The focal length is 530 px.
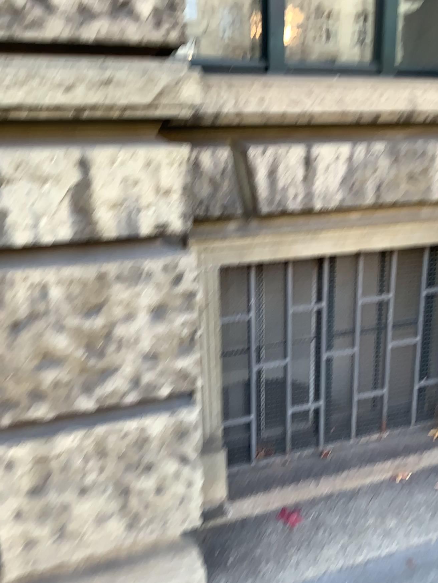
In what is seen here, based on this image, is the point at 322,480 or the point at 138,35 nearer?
the point at 138,35

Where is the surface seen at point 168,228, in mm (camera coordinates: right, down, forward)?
(-148, -187, 1566)

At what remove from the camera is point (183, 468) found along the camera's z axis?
1.77m

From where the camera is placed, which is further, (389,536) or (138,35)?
(389,536)

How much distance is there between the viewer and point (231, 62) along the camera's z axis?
2026 mm

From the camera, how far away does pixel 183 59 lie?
1919 mm

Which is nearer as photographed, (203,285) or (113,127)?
(113,127)

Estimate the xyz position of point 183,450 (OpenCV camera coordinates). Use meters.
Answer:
(-0.12, 0.53, 1.76)

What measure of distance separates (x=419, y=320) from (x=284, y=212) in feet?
3.38

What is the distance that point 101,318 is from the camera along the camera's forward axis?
5.02 ft

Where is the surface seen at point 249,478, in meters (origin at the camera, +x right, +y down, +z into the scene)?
(0.13, 0.84, 2.40)

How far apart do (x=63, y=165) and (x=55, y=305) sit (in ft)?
1.26

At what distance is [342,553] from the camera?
208cm

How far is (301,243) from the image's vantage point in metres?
2.11

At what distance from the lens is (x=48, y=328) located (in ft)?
4.88

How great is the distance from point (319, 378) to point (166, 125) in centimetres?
140

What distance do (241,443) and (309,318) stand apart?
0.65 metres

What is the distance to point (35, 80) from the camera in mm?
1300

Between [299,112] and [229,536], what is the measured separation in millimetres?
1667

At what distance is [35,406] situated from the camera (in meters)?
1.53

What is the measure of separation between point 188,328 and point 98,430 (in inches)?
16.3

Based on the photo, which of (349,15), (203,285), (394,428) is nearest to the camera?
(203,285)

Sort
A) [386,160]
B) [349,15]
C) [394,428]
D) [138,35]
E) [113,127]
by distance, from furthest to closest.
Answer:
[349,15]
[394,428]
[386,160]
[113,127]
[138,35]
